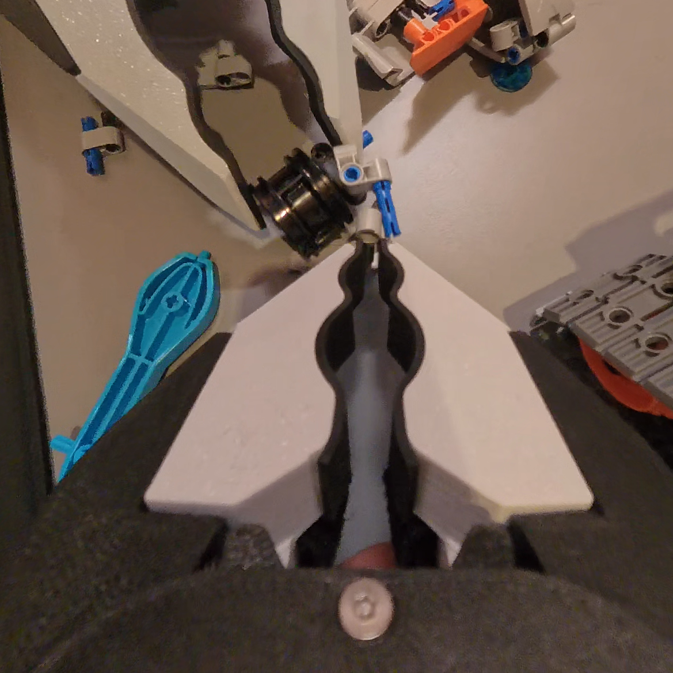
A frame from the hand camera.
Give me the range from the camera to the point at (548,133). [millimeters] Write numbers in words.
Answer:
one hundred sixty-nine millimetres
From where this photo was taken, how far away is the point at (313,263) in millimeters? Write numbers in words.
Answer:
one hundred seventy millimetres
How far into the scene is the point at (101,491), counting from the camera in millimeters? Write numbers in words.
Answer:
seventy millimetres
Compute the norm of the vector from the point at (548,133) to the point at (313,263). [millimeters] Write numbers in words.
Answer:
one hundred six millimetres
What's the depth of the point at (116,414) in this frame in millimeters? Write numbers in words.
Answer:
one hundred sixty millimetres
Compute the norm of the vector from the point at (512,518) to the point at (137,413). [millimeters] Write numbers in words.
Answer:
sixty millimetres
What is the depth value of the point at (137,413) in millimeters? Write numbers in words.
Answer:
eighty-one millimetres
